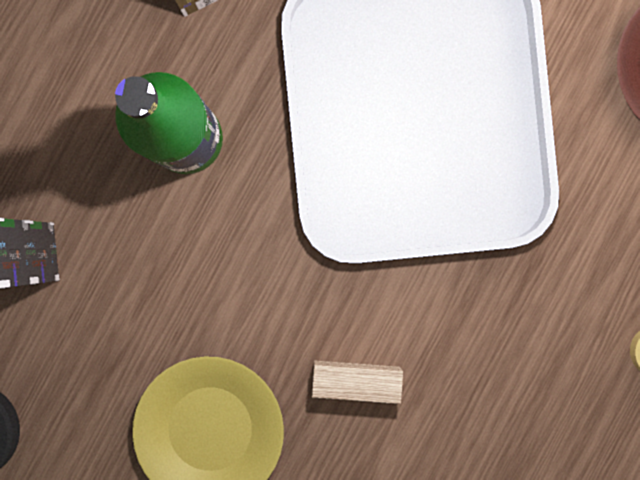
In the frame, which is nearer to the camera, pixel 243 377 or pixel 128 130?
pixel 128 130

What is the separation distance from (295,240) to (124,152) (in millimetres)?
203

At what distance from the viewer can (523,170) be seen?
106.8 centimetres

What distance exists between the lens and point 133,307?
3.512ft

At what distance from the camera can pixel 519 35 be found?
3.508ft

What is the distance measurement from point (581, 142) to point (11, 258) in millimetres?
587

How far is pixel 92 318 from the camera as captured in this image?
1070mm

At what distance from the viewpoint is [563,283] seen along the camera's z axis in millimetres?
1071

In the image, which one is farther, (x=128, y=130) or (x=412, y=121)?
(x=412, y=121)

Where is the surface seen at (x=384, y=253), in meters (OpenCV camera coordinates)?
(0.066, 0.014, 1.035)

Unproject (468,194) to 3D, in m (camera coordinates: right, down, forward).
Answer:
(0.156, -0.048, 1.068)

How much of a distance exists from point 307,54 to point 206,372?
0.35m

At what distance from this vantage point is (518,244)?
103.5cm

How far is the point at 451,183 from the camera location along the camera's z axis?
1.07 m

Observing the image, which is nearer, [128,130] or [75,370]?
[128,130]

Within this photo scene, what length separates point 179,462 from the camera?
1.06 metres

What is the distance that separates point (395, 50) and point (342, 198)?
16.5cm
